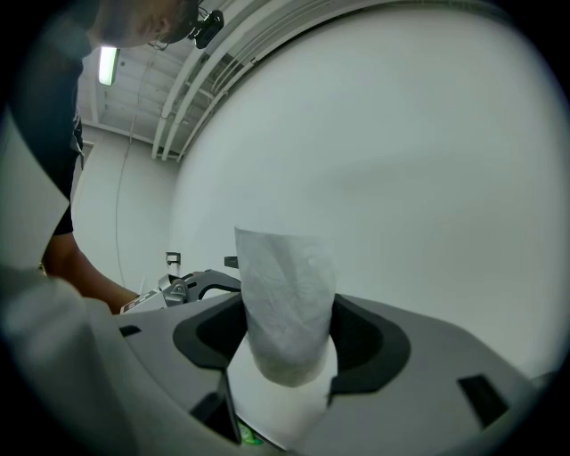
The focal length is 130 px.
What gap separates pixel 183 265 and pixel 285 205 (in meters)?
1.001

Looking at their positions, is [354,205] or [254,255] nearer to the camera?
[254,255]

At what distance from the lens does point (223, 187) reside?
541 mm

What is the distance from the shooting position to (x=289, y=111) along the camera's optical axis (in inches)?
14.11

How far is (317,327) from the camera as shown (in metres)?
0.086

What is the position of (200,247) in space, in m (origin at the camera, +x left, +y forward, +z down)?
(0.444, 0.623, 0.106)

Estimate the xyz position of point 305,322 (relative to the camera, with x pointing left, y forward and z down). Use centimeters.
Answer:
(-1.4, 8.5, 7.0)

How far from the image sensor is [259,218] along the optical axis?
0.366m

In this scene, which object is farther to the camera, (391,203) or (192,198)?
(192,198)

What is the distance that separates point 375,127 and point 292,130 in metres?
0.223

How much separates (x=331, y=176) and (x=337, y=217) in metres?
0.086

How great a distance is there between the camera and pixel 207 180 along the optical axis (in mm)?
696

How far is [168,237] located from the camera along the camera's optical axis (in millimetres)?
1449

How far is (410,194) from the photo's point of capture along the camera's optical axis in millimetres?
167

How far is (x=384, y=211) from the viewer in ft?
0.625

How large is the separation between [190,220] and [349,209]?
96.7 cm

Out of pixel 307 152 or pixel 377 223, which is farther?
pixel 307 152
